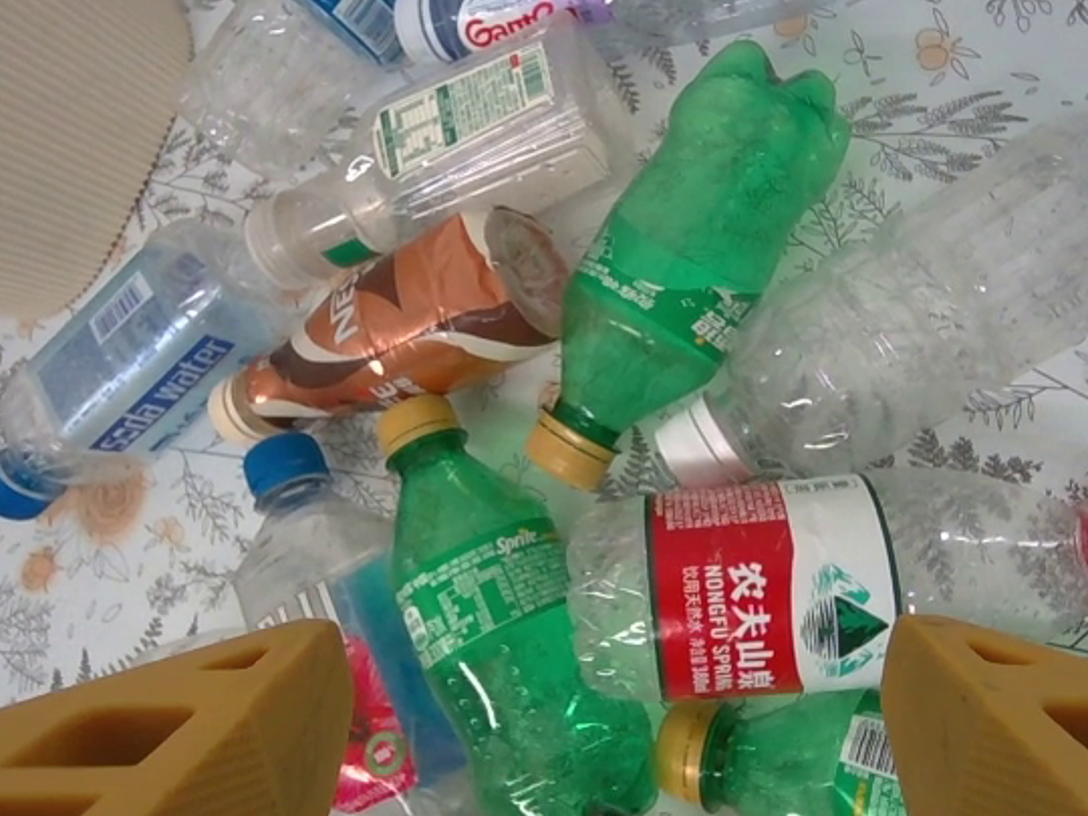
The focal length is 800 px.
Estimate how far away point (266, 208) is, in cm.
33.2
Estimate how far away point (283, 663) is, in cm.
7.8
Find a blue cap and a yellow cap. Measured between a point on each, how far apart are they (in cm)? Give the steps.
Blue cap: at (281, 460), depth ≈ 31.1 cm
Yellow cap: at (559, 450), depth ≈ 27.0 cm
Difference in the image plane ≈ 11.3 cm
Depth difference = 31.1 - 27.0 = 4.1 cm
Total distance = sqrt(difference in the image plane^2 + depth difference^2) = sqrt(11.3^2 + 4.1^2) = 12.0 cm
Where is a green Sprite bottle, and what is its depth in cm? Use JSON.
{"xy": [804, 772], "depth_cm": 22.1}
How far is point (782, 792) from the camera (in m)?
0.225
